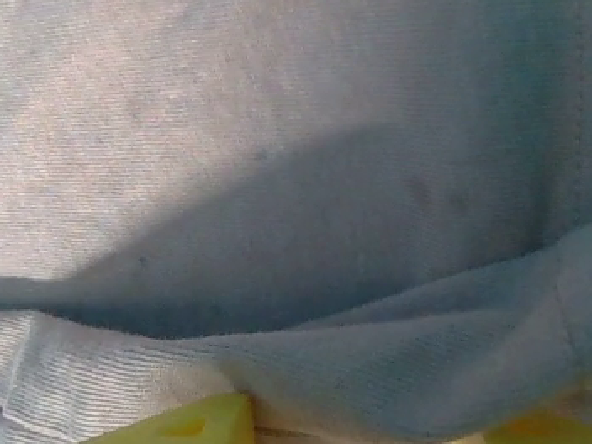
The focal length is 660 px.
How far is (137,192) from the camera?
127 mm

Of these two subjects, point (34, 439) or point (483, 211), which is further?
point (34, 439)

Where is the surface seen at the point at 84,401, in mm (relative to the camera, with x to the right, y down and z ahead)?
(-39, 33, 126)

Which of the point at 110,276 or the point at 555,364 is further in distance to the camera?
the point at 110,276

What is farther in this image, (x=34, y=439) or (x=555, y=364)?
(x=34, y=439)

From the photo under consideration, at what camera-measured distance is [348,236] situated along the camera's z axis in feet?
0.367

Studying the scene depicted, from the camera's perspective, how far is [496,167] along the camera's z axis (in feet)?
0.326

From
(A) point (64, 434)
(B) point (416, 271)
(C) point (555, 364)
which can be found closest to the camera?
(C) point (555, 364)

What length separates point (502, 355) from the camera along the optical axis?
8.6cm

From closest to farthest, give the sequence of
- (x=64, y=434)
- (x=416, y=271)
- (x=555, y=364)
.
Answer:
(x=555, y=364), (x=416, y=271), (x=64, y=434)

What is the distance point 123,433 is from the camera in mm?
81

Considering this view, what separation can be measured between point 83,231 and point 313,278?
4.9 cm

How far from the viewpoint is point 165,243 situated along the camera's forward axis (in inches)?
5.01

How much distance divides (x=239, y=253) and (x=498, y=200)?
1.87 inches

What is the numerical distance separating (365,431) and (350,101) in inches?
1.98

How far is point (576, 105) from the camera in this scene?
3.63 inches

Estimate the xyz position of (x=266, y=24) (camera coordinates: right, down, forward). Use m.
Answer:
(-0.005, -0.033, 0.108)

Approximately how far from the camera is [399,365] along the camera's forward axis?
9.2 cm

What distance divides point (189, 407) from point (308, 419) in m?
0.019

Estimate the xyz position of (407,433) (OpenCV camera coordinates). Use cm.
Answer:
(1.5, 2.8, 8.9)

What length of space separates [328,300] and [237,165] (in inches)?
1.12

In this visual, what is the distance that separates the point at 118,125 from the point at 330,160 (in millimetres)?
42

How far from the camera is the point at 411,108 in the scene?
0.335ft
